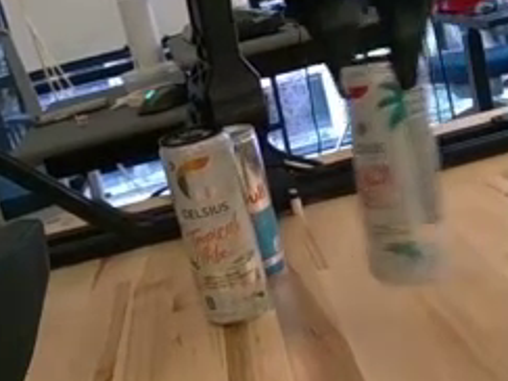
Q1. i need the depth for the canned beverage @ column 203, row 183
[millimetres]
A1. 520 millimetres

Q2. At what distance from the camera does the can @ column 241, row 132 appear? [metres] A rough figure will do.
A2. 0.57 metres

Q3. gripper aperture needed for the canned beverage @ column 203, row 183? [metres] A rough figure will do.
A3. 0.06 metres

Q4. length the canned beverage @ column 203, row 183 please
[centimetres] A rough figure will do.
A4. 16 centimetres

